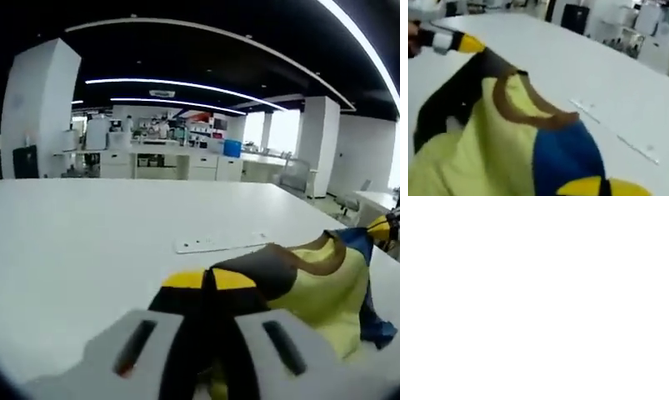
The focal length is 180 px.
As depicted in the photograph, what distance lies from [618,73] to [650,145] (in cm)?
40.7

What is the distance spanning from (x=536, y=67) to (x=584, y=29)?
221.0 centimetres

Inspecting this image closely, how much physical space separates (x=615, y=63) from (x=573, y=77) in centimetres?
30.9

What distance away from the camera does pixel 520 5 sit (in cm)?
517.7

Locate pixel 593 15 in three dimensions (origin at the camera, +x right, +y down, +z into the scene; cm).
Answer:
(79.6, -131.9, 257.5)

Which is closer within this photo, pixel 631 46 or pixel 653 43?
pixel 653 43

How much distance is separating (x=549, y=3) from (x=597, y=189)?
3782 millimetres

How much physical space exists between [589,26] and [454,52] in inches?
95.21

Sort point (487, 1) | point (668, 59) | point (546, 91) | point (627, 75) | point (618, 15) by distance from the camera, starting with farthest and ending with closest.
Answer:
1. point (487, 1)
2. point (618, 15)
3. point (668, 59)
4. point (627, 75)
5. point (546, 91)

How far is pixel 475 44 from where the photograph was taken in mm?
301

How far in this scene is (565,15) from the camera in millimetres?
2578

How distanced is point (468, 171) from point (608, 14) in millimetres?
3070

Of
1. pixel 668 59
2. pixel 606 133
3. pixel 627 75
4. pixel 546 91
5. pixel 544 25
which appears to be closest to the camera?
pixel 606 133

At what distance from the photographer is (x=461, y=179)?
24.6 centimetres

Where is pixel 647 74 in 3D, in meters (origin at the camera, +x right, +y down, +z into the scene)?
(0.497, -0.110, 0.732)

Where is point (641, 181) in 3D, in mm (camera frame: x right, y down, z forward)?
(182, 165, 281)

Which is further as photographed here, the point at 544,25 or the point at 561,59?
the point at 544,25

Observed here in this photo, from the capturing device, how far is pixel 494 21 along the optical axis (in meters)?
1.298

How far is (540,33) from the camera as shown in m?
1.119

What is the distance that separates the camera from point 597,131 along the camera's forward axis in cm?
40.4

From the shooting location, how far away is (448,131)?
1.171 feet

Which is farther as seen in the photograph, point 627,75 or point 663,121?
point 627,75

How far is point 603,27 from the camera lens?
2770mm
